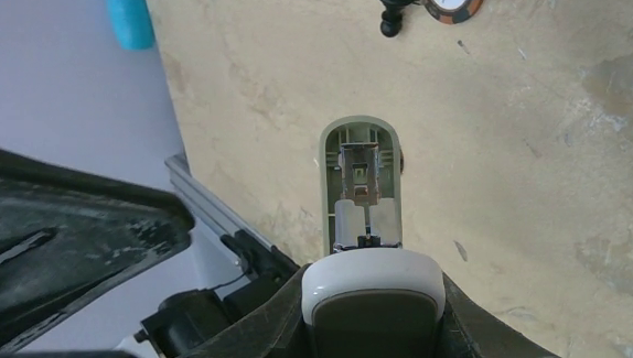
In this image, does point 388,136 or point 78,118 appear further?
point 78,118

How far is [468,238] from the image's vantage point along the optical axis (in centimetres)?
28.0

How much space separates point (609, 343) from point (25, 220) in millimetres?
253

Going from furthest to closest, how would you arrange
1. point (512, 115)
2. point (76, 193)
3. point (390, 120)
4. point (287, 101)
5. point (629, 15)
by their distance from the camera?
1. point (287, 101)
2. point (390, 120)
3. point (512, 115)
4. point (629, 15)
5. point (76, 193)

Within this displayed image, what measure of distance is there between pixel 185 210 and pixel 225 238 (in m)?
0.463

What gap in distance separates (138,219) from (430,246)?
0.214 meters

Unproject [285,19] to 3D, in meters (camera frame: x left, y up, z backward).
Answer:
(0.021, 0.112, -0.350)

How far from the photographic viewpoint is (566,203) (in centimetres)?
21.6

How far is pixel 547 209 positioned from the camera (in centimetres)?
22.6

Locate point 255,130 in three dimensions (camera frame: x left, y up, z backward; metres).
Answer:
(0.055, 0.044, -0.458)

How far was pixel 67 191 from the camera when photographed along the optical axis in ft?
0.462

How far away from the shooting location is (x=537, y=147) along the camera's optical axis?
0.718ft

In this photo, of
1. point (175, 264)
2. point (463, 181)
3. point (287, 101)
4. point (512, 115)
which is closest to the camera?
point (512, 115)

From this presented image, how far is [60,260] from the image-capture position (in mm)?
144

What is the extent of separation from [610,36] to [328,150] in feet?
0.388

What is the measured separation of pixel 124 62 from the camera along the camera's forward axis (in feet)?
2.059

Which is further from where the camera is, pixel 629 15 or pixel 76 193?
pixel 629 15

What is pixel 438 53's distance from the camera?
9.78 inches

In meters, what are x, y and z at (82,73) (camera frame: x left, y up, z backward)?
(0.270, 0.122, -0.604)

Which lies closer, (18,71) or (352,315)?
(352,315)

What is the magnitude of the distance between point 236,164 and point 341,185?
367 millimetres

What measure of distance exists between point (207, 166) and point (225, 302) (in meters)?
0.179

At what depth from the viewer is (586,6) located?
18.0 cm
